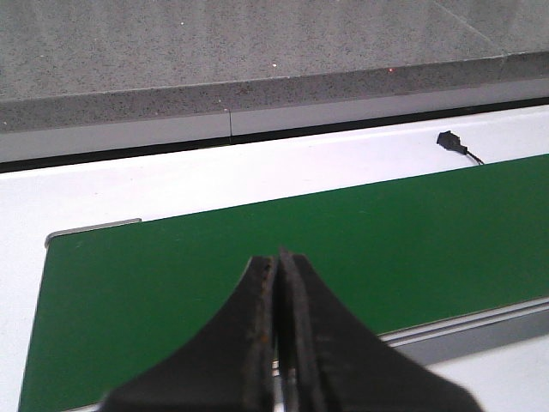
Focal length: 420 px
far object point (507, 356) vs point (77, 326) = Point (507, 356).
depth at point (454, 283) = 13in.
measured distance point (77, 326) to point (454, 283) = 11in.
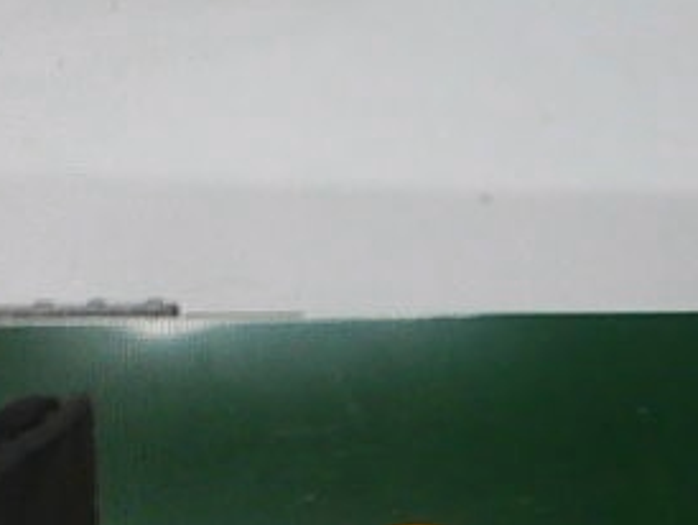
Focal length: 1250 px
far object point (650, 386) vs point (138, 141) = Point (138, 141).
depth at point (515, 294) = 17in.
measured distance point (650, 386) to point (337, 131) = 6in.
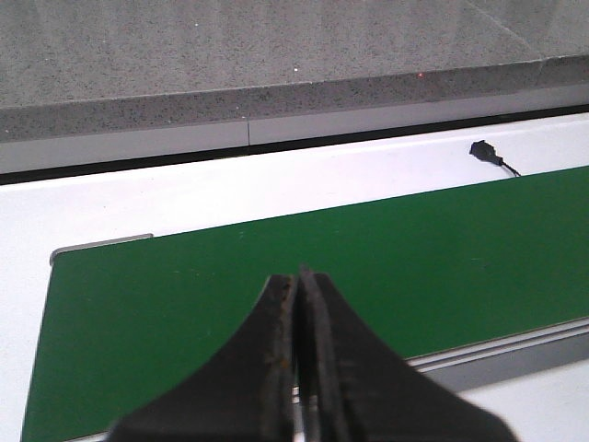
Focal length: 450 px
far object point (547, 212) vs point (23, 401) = Point (547, 212).
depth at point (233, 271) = 14in.
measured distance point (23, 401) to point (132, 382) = 5in.
